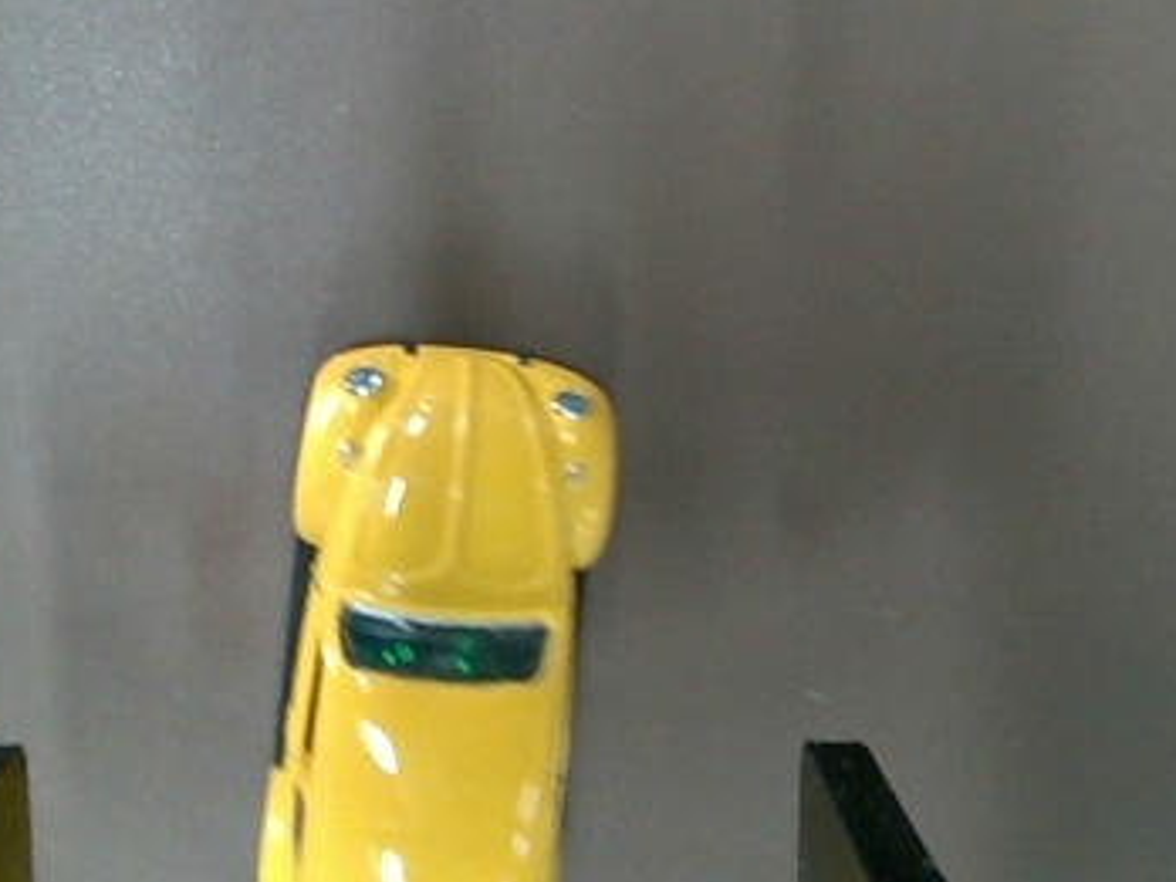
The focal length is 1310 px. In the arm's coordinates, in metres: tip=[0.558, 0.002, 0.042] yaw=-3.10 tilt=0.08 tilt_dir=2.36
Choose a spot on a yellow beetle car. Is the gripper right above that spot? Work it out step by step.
Yellow beetle car: pixel (457, 471)
Where the gripper would land: (419, 711)
Error right in the image ~ 0.006 m
Error up in the image ~ 0.032 m
Image right, in the arm's axes = (cos(yaw), sin(yaw)) = (cos(-3.10), sin(-3.10)) = (-0.999, -0.042)
Image up, in the arm's axes = (-sin(yaw), cos(yaw)) = (0.042, -0.999)
Move = error right * image right + error up * image up = 0.006 * (-0.999, -0.042) + 0.032 * (0.042, -0.999) = (-0.005, -0.032) m
New position = tip + move = (0.558, 0.002) + (-0.005, -0.032) = (0.553, -0.030) m
Length of the move = sqrt((-0.005)**2 + (-0.032)**2) = 0.032 m
Lined up (within 0.02 m)? 0.032 >= 0.02, so no
